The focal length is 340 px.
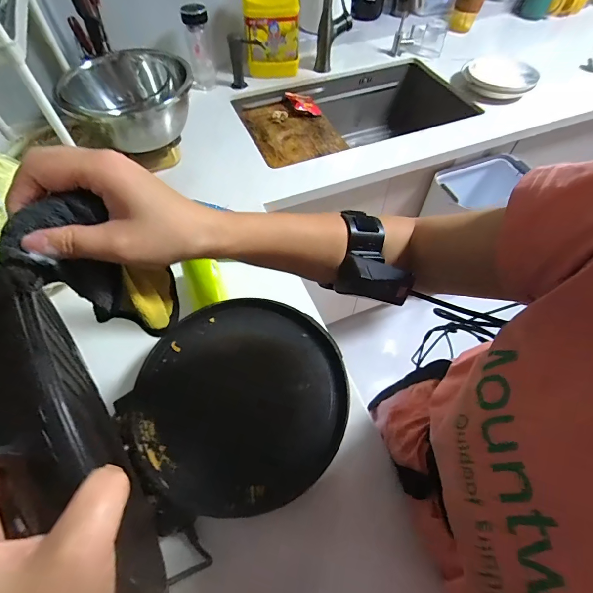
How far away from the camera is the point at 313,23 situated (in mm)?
1031

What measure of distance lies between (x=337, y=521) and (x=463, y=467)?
29.9 centimetres

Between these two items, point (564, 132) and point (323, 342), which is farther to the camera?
point (564, 132)

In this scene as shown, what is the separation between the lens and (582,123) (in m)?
0.959

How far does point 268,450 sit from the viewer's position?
1.425 ft

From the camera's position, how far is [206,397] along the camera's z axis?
1.560 feet

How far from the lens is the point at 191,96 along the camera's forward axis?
95.1 cm

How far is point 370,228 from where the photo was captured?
0.993ft

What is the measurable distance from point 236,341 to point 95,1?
0.761 metres

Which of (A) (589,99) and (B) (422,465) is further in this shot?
(A) (589,99)

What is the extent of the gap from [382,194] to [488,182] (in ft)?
1.207

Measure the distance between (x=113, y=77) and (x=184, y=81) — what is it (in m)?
0.135

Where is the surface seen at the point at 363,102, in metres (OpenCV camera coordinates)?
(0.221, -0.642, 1.124)

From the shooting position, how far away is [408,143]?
843 millimetres

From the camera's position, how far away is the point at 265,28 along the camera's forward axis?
89.3cm

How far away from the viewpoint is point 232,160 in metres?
0.842

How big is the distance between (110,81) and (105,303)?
66.4cm

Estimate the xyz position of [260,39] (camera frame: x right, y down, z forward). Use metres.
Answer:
(-0.097, -0.694, 0.919)

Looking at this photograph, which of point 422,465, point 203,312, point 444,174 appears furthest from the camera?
point 444,174

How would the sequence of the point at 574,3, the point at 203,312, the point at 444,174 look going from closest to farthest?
1. the point at 203,312
2. the point at 444,174
3. the point at 574,3

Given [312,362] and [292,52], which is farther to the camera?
[292,52]

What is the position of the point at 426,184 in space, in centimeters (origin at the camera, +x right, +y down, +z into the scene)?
(33.7, -29.0, 88.1)

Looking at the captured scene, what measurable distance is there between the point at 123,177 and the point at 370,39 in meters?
1.236
